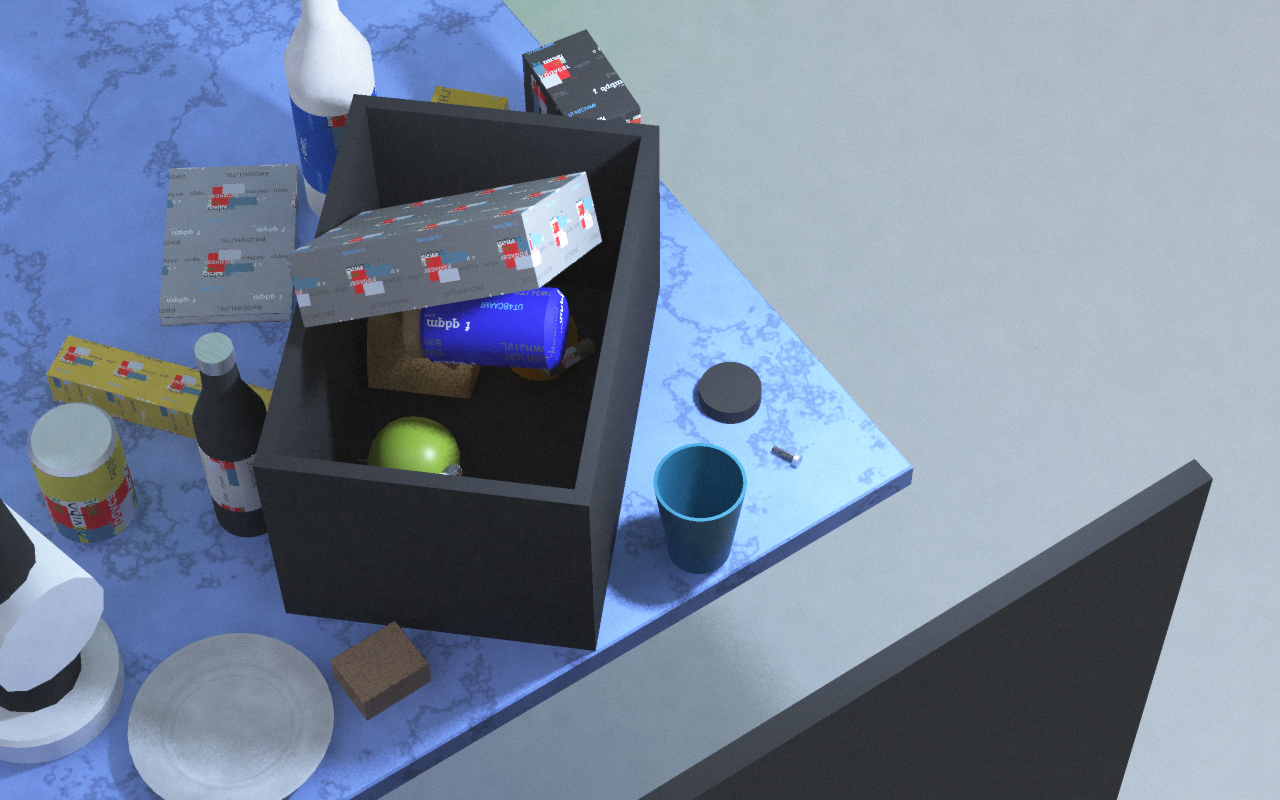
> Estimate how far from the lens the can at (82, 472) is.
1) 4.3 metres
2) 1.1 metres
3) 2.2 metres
3)
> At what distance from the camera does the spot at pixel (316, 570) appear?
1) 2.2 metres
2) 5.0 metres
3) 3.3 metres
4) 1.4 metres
1)
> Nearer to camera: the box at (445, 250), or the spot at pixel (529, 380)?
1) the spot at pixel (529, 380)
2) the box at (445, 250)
2)
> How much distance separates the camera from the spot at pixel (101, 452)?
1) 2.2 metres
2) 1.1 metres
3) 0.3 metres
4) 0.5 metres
1)
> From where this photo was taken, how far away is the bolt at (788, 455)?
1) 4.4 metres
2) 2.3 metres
2)
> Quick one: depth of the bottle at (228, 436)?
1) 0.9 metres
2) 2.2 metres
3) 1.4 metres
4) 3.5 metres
2)
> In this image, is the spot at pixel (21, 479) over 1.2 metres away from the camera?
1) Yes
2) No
1)
